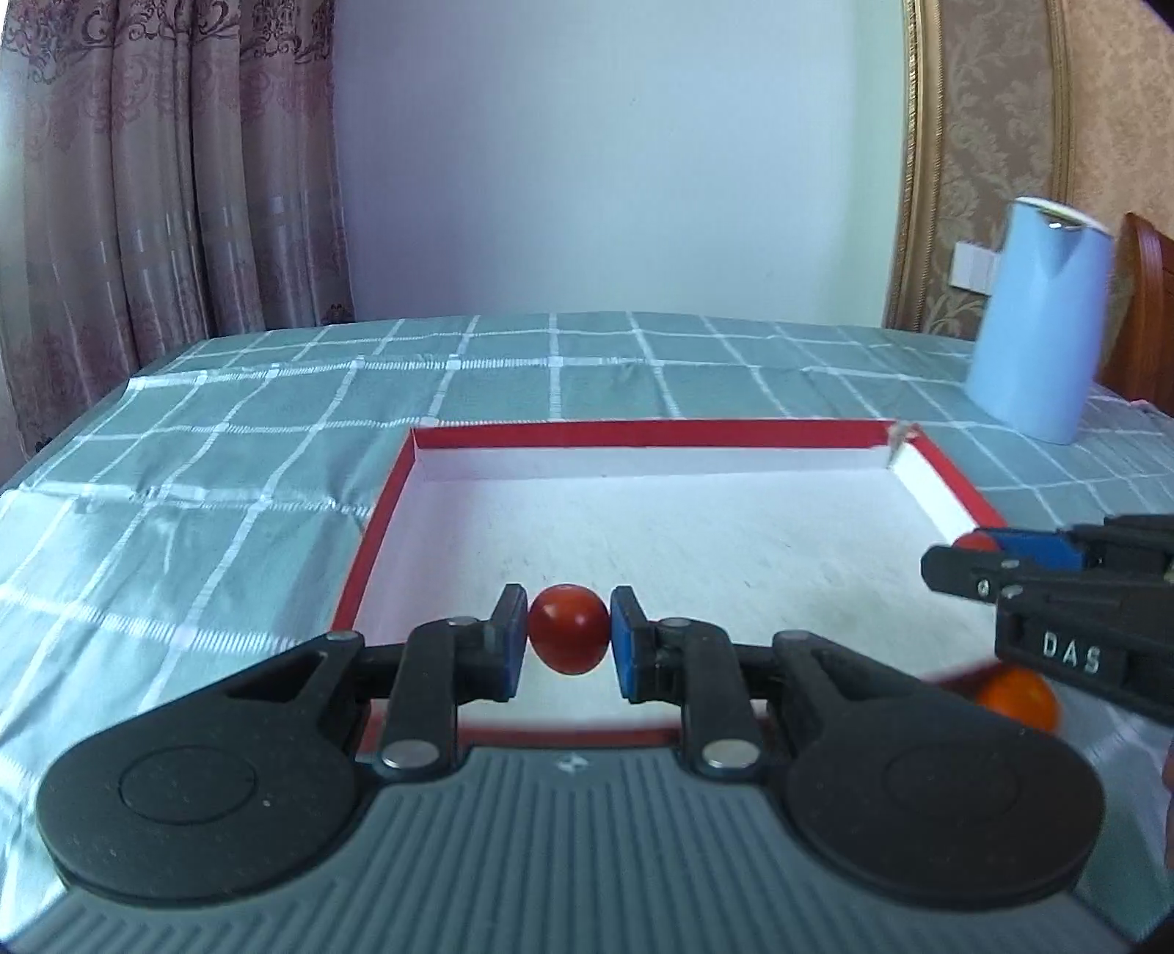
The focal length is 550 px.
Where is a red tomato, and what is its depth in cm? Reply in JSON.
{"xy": [569, 624], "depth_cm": 13.7}
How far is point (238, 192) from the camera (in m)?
0.786
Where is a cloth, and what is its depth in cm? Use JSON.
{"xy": [185, 541], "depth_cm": 26.0}
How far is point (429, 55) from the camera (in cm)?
91.8
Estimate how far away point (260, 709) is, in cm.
6.3
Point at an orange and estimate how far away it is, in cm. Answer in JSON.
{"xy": [1017, 693], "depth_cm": 14.5}
